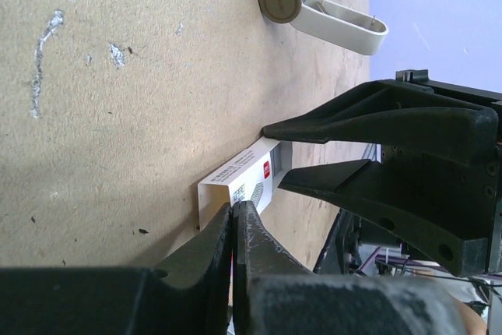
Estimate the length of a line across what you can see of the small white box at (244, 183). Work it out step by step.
Actual size ≈ 3.3 cm
Opposite edges: (228, 161), (263, 210)
Size in the image = √((263 − 228)² + (210 − 161)²) = 60 px
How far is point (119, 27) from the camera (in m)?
0.110
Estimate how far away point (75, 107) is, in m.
0.097
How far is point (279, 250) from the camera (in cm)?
9.1
